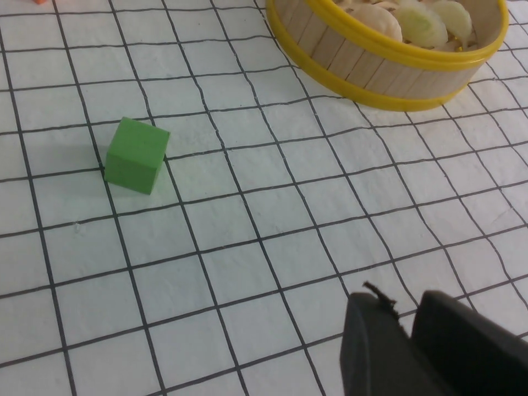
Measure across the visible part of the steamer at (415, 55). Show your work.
True span ≈ 17.7 cm
Endpoints: (289, 55), (493, 55)
Span in the image = 493 − 289 = 204 px
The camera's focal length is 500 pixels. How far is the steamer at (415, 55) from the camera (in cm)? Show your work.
Depth = focal length × true span ÷ span in the image = 500 × 17.7 ÷ 204 = 43.4 cm
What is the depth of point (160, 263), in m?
0.34
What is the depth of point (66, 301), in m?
0.31
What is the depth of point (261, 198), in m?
0.39
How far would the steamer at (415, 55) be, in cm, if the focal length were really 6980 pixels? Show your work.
Depth = focal length × true span ÷ span in the image = 6980 × 17.7 ÷ 204 = 605.6 cm
